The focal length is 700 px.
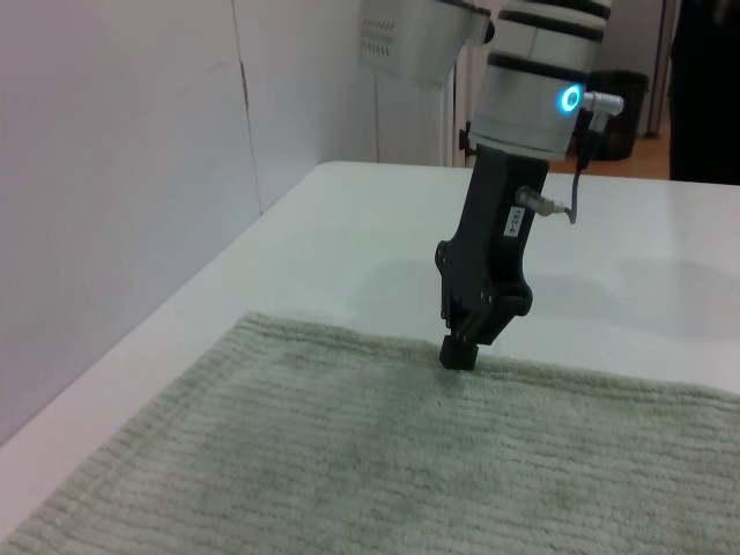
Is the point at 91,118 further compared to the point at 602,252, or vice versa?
the point at 602,252

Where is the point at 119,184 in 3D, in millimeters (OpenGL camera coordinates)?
(-163, 64, -476)

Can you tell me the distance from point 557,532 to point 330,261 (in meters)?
0.310

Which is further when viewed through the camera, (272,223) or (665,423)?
(272,223)

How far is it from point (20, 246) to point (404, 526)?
26.2 cm

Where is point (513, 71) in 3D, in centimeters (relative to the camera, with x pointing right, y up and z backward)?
(7.3, 10.2, -34.5)

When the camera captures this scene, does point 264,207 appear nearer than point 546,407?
No

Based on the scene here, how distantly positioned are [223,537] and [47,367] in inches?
6.85

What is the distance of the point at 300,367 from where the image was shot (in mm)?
451

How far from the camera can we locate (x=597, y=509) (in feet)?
1.098

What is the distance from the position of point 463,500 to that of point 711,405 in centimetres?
15.6

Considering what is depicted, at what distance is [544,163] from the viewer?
36.4 centimetres

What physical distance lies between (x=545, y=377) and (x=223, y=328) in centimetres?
22.3

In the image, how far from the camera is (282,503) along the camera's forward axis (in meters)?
0.349

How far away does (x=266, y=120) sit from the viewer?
26.00 inches

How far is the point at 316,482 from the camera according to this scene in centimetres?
36.0

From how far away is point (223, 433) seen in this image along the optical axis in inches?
15.68

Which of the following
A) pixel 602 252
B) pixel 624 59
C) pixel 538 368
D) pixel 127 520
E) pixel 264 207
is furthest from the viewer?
pixel 624 59

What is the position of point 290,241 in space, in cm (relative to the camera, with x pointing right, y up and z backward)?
(-6.4, 3.4, -62.1)

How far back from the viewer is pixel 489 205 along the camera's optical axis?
377 millimetres

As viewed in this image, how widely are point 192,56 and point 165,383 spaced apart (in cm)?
25.4

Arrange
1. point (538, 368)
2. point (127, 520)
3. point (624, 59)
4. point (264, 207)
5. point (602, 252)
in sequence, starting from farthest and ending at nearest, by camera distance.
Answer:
point (624, 59) > point (264, 207) > point (602, 252) > point (538, 368) > point (127, 520)

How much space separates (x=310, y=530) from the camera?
0.334m
